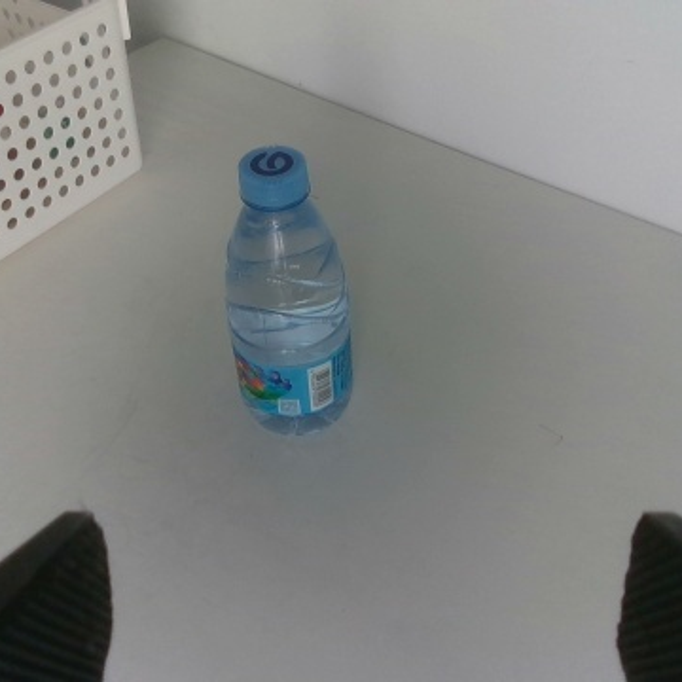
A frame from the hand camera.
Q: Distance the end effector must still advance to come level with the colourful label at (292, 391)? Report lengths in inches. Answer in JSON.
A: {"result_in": 12.3}
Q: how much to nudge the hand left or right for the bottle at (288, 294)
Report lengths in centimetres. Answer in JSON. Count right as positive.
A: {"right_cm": -2.3}
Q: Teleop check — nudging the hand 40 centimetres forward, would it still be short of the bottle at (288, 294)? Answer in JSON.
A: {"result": false}
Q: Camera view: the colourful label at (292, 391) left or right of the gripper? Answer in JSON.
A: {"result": "left"}
